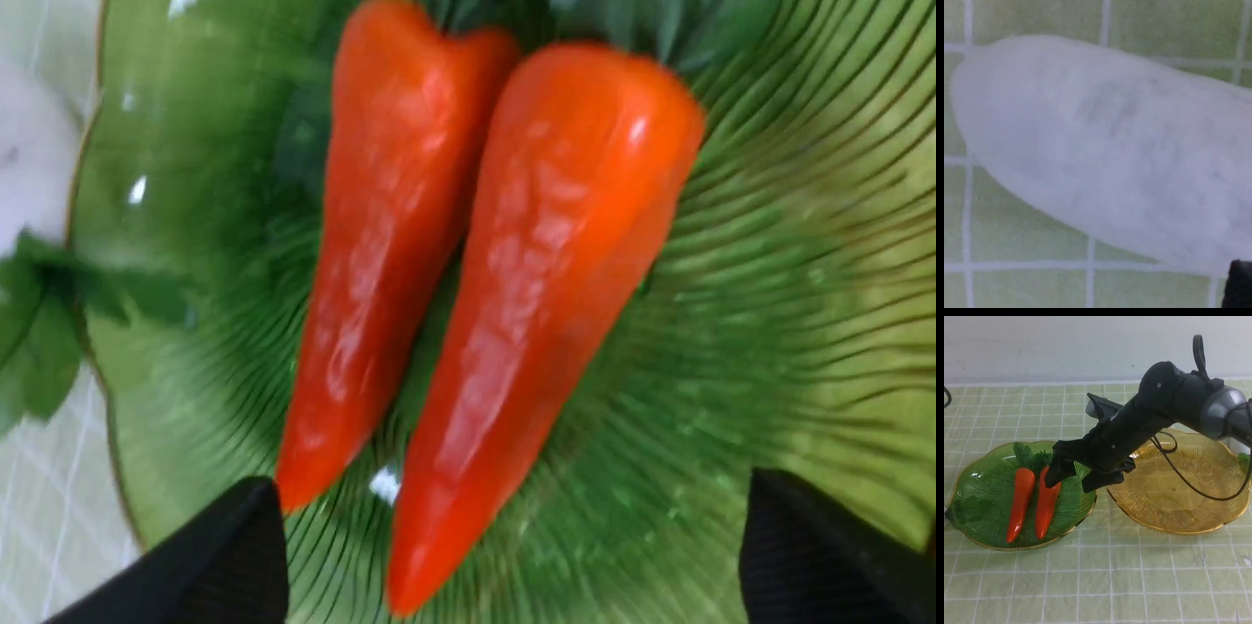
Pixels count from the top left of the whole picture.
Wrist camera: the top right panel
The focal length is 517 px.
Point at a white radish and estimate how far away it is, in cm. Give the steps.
Pixel: (1157, 154)
Edges: (1131, 251), (1183, 72)
Span in the image = √((1183 − 1131)² + (251 − 72)²) = 186 px
Real span ≈ 5.4 cm
Distance from the camera = focal length × real span / span in the image = 517 × 5.4 / 186 = 15.0 cm
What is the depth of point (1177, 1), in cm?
18.0
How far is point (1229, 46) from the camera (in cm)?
18.3
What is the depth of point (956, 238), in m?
0.206
